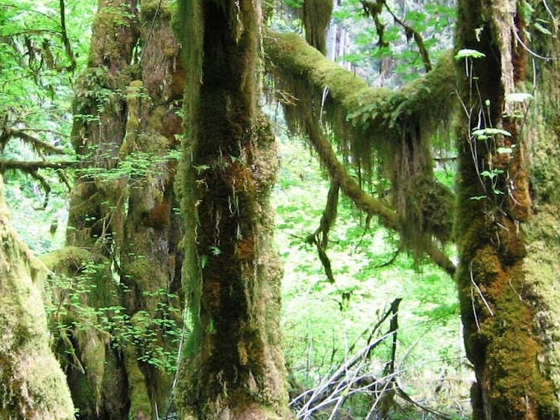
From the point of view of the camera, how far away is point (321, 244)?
11.3m

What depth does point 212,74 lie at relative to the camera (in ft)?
17.2

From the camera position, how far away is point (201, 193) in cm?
542

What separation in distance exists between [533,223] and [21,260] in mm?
3932

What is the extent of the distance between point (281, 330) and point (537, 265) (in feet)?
8.37

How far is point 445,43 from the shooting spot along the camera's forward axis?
15.9m

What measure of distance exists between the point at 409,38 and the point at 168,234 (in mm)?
4204

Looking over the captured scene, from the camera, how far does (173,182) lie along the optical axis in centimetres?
997

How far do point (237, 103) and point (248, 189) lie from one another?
0.51 meters

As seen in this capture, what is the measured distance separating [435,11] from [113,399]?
5.92 m

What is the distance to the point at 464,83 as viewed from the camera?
721 cm

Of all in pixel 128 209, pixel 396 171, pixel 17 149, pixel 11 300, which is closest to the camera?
pixel 11 300

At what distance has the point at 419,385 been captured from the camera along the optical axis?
17.0 m

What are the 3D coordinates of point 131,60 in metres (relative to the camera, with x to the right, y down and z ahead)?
(-1.67, -1.69, 10.33)

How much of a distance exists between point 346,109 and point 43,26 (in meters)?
6.45

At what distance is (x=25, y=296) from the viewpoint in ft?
22.9

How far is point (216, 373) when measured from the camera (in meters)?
5.53

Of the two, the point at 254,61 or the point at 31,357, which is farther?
the point at 31,357

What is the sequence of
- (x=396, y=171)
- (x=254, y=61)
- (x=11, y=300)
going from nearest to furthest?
(x=254, y=61) < (x=11, y=300) < (x=396, y=171)

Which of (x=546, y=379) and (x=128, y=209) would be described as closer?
(x=546, y=379)

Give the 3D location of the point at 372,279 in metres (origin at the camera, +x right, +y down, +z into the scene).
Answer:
(1.76, 1.34, 18.68)

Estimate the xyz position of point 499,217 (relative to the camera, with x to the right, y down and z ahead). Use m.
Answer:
(1.64, 0.05, 7.33)

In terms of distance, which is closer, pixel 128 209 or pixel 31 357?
pixel 31 357
